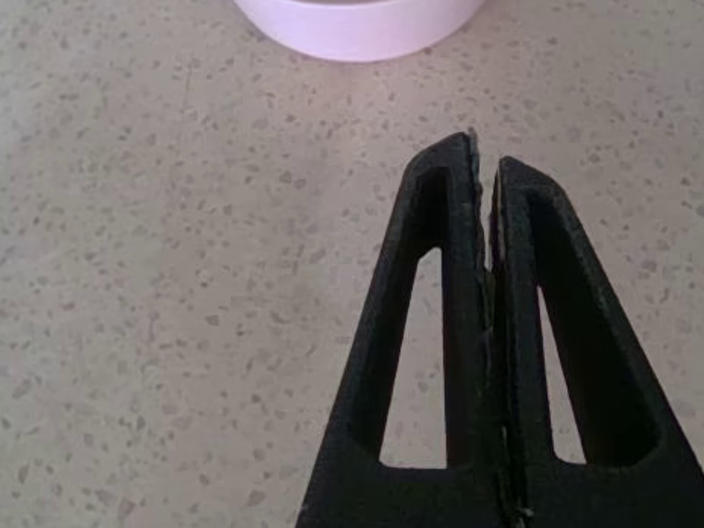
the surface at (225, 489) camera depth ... 290 mm
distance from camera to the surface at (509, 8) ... 354 mm
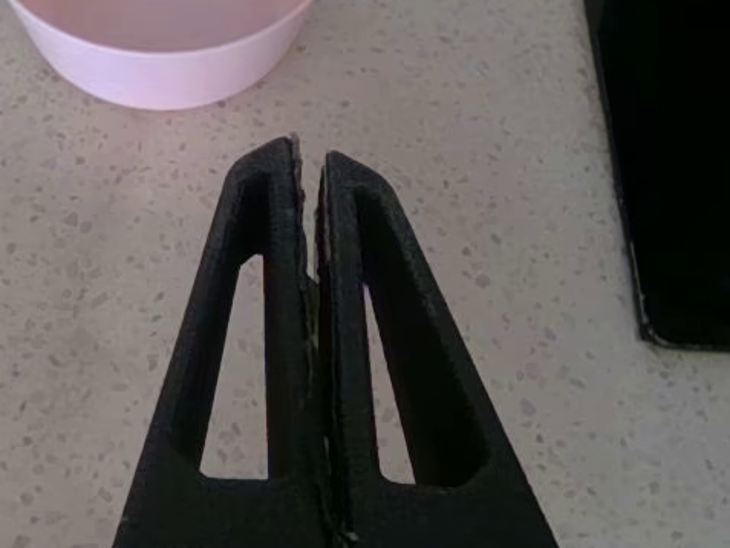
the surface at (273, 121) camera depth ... 352 mm
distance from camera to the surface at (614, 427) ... 317 mm
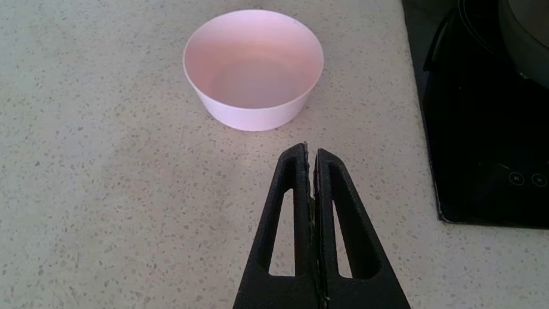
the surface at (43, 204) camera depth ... 314 mm
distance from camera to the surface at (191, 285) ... 281 mm
